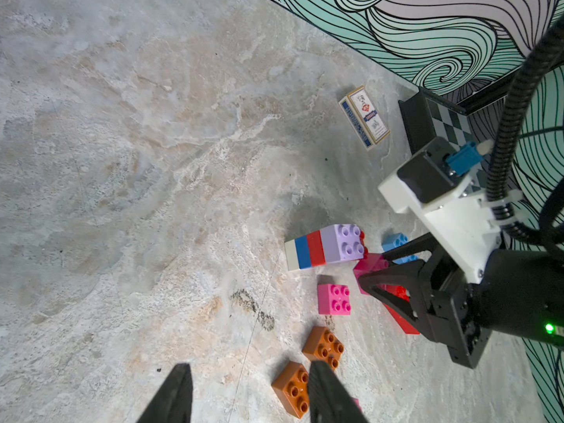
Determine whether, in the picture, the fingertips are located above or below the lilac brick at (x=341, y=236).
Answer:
below
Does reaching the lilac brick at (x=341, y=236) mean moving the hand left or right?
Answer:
right
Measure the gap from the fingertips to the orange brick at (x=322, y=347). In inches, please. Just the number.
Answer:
8.1
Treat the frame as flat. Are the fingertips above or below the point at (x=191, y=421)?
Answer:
above
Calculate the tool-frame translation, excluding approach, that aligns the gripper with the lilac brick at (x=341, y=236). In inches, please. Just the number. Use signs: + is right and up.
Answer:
3.4, -1.3
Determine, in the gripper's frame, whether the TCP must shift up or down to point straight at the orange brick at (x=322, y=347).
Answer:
down
